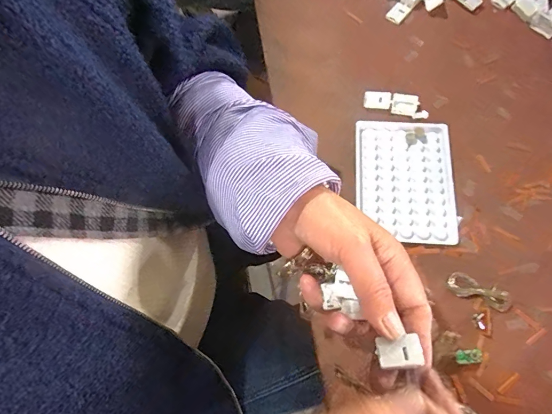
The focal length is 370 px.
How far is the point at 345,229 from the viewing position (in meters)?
0.251

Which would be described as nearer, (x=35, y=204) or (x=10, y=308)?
(x=10, y=308)

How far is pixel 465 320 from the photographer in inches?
12.79

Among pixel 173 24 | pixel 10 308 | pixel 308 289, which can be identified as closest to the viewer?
pixel 10 308

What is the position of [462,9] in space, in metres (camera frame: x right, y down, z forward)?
(0.227, -0.240, 0.453)

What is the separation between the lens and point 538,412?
29.9 cm

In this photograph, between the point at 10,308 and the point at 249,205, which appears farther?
the point at 249,205

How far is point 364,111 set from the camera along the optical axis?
403 millimetres

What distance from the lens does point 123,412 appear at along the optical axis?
0.834 feet

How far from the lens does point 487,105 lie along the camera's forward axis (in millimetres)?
402

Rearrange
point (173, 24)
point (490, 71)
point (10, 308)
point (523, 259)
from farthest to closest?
point (490, 71) → point (523, 259) → point (173, 24) → point (10, 308)

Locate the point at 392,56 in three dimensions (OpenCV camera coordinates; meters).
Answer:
(0.135, -0.175, 0.433)

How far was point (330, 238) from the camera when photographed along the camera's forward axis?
0.253 metres

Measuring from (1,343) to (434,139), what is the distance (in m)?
0.392

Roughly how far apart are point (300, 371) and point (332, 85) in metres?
0.355

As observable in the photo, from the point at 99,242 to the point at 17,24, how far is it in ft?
0.466

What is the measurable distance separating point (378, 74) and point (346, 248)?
0.259m

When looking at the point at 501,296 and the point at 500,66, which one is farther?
the point at 500,66

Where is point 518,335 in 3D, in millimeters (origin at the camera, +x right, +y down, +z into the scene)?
(208, 110, 321)

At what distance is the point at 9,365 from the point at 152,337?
103mm

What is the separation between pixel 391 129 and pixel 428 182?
0.227 ft

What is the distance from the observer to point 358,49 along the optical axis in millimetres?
437

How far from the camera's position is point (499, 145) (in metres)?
0.384
